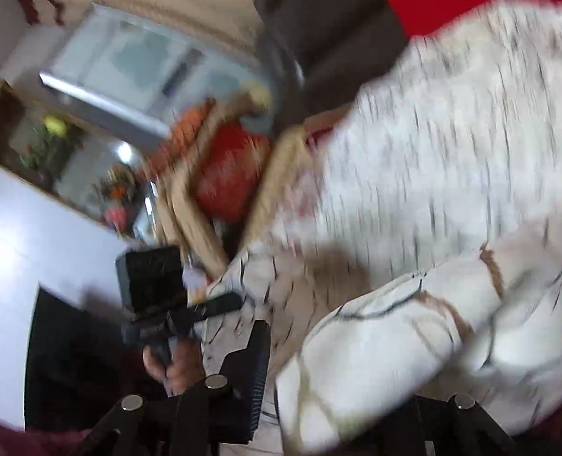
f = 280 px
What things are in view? A pale patterned cloth, black gripper parts, a hand, a wooden chair with red fabric, and some blurry flowers or plants in the background.
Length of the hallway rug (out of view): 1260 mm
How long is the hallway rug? 1260 mm
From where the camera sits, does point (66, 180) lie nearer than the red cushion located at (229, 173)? nope
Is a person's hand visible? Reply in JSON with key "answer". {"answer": "yes"}
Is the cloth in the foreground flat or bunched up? bunched up
